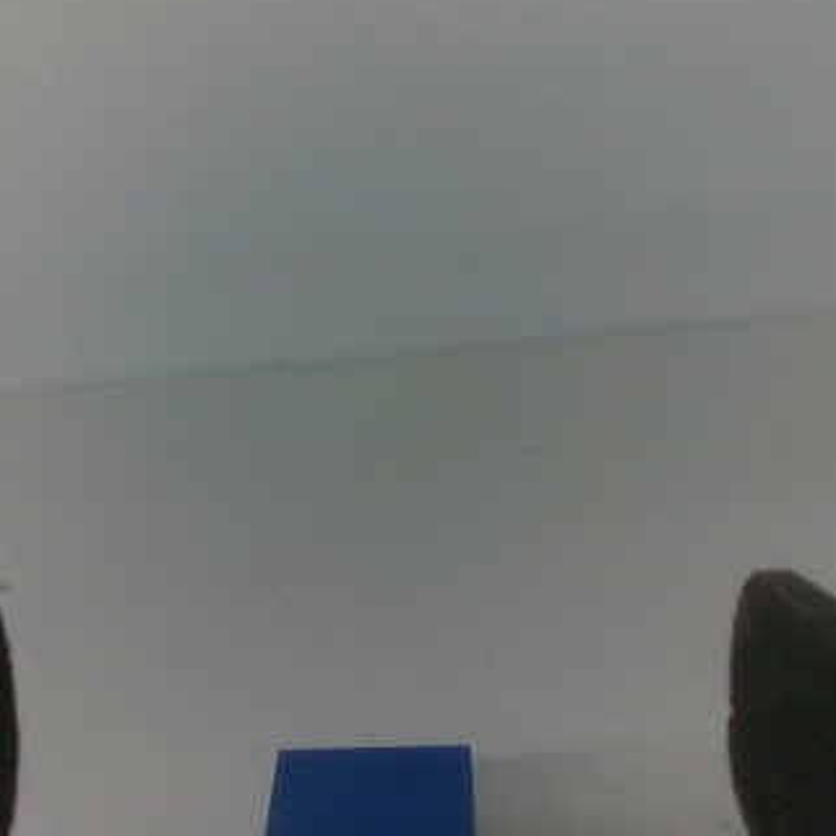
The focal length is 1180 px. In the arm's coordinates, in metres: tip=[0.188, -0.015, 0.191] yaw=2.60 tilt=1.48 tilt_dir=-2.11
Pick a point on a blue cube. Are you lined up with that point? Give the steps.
Blue cube: pixel (352, 793)
Where the gripper would land if it went straight down: below the picture
Offset right in the picture ≈ -0.006 m
Offset up in the picture ≈ 0.122 m
Picture right, in the arm's axes = (cos(yaw), sin(yaw)) = (cos(2.60), sin(2.60)) = (-0.857, 0.516)
Picture up, in the arm's axes = (-sin(yaw), cos(yaw)) = (-0.516, -0.857)
Move = offset right × picture right + offset up × picture up = -0.006 × (-0.857, 0.516) + 0.122 × (-0.516, -0.857) = (-0.058, -0.108) m
Target = tip + move = (0.188, -0.015) + (-0.058, -0.108) = (0.130, -0.123) m
Length of the move = √((-0.058)² + (-0.108)²) = 0.123 m
Lined up (within 0.02 m)? 0.123 ≥ 0.02, so no
